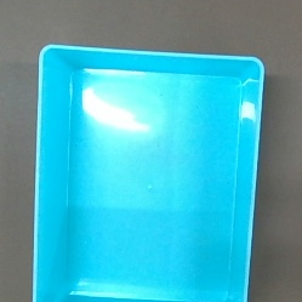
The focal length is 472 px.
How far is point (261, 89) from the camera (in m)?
0.51
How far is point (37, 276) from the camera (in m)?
0.53
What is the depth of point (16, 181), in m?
0.61
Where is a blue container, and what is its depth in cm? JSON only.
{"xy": [151, 198], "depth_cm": 62.0}
